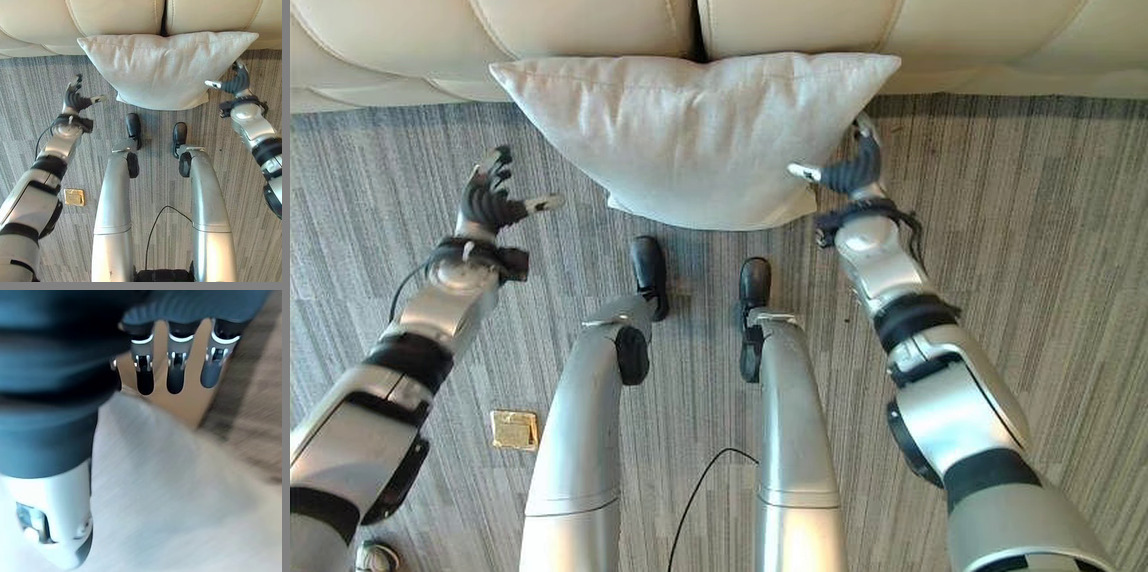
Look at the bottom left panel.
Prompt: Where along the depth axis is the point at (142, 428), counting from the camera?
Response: Roughly 124 mm.

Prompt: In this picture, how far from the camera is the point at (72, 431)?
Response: Roughly 55 mm.

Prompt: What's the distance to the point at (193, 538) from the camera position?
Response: Roughly 102 mm.

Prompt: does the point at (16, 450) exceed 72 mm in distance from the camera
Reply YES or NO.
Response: NO.

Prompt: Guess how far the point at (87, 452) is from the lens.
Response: Roughly 64 mm.

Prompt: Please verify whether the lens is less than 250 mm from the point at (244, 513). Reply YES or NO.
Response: YES.

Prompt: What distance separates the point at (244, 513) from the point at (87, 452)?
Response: Roughly 92 mm.

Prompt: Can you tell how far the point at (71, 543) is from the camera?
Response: Roughly 76 mm.

